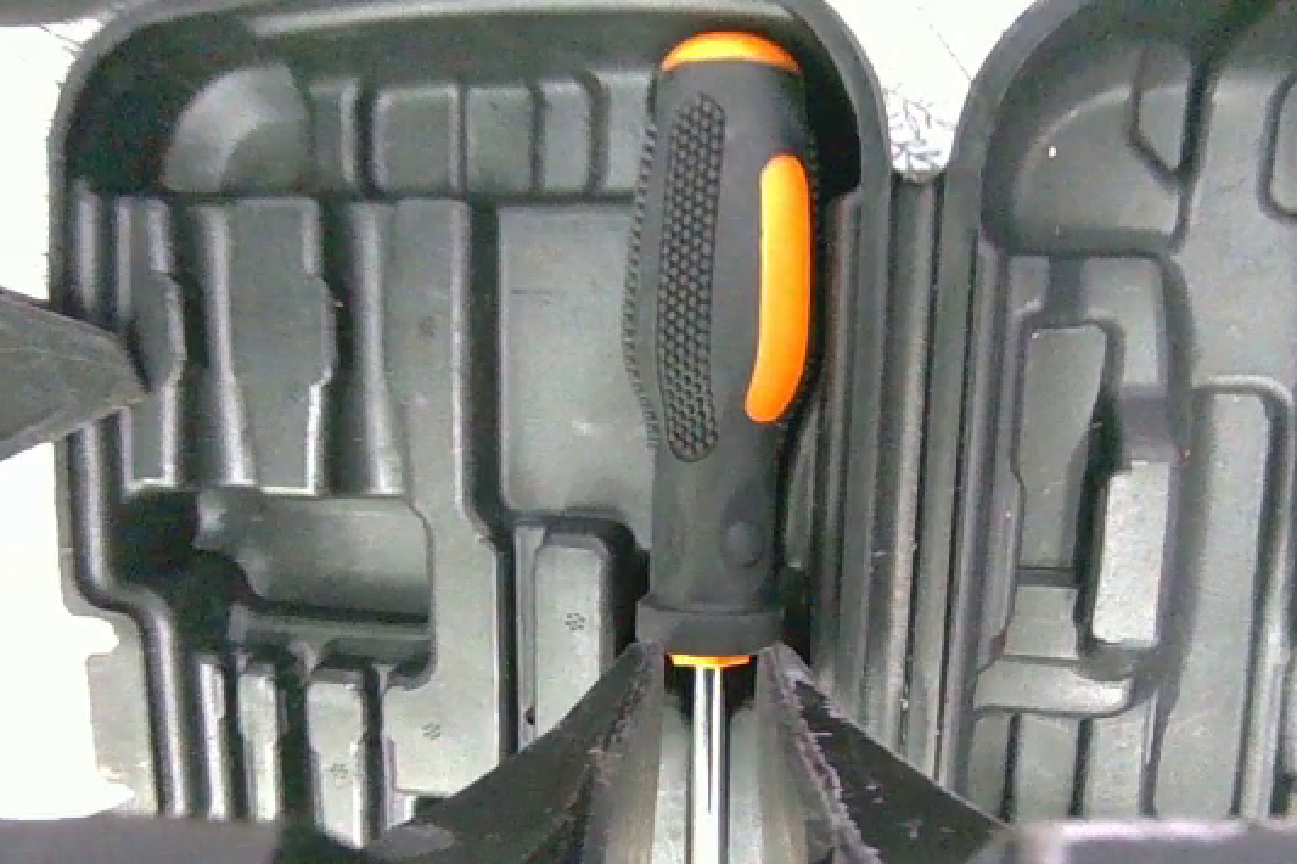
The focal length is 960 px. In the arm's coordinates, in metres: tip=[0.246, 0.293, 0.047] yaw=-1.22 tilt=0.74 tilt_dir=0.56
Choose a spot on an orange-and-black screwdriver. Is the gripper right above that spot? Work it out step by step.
Orange-and-black screwdriver: pixel (721, 234)
Spot straight below the gripper: (707, 667)
Offset right in the picture: about 0.003 m
Offset up in the picture: about 0.066 m
Picture right, in the arm's axes = (cos(yaw), sin(yaw)) = (cos(-1.22), sin(-1.22)) = (0.344, -0.939)
Picture up, in the arm's axes = (-sin(yaw), cos(yaw)) = (0.939, 0.344)
Move = offset right * picture right + offset up * picture up = 0.003 * (0.344, -0.939) + 0.066 * (0.939, 0.344) = (0.063, 0.020) m
Target = tip + move = (0.246, 0.293) + (0.063, 0.020) = (0.309, 0.313) m
Distance to move = sqrt(0.063^2 + 0.020^2) = 0.066 m
Lined up (within 0.02 m)? 0.066 >= 0.02, so no
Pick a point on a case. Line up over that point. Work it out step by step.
Case: pixel (1132, 487)
Spot straight below the gripper: (707, 667)
Offset right in the picture: about 0.065 m
Offset up in the picture: about 0.027 m
Picture right, in the arm's axes = (cos(yaw), sin(yaw)) = (cos(-1.22), sin(-1.22)) = (0.344, -0.939)
Picture up, in the arm's axes = (-sin(yaw), cos(yaw)) = (0.939, 0.344)
Move = offset right * picture right + offset up * picture up = 0.065 * (0.344, -0.939) + 0.027 * (0.939, 0.344) = (0.048, -0.052) m
Target = tip + move = (0.246, 0.293) + (0.048, -0.052) = (0.294, 0.241) m
Distance to move = sqrt(0.048^2 + (-0.052)^2) = 0.071 m
Lined up before the move (within 0.02 m)? 0.071 >= 0.02, so no
